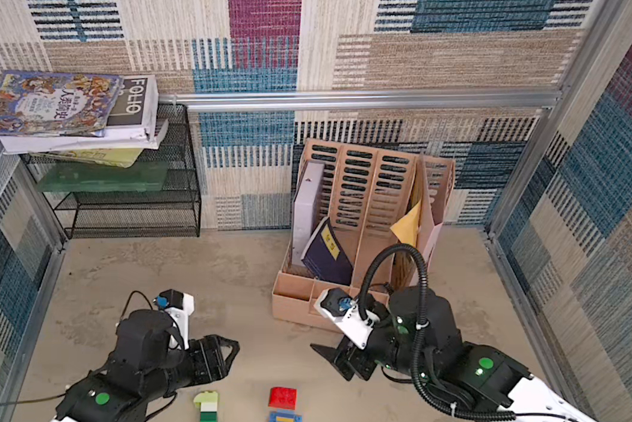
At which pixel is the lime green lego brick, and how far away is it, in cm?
(201, 398), 90.9 cm
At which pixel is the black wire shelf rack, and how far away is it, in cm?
(94, 198), 116.9 cm
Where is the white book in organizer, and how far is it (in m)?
(309, 199), 0.997 m
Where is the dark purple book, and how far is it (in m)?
(325, 256), 1.043 m
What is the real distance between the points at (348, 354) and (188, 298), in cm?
25.7
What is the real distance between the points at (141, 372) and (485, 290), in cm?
90.3
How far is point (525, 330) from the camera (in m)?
1.046
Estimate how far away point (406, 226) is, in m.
0.878
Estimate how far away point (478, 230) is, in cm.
124.5
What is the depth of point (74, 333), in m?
1.039
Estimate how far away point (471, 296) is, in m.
1.107
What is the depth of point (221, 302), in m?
1.092
